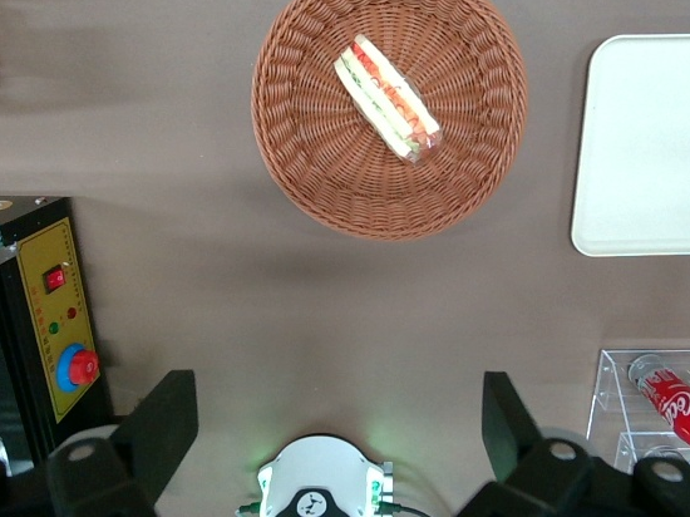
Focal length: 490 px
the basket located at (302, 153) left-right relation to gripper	left
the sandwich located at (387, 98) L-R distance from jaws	right: 2.1 cm
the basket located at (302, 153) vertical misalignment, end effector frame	up: 6.4 cm
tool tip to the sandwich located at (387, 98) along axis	33.4 cm
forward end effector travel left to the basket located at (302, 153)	42.5 cm
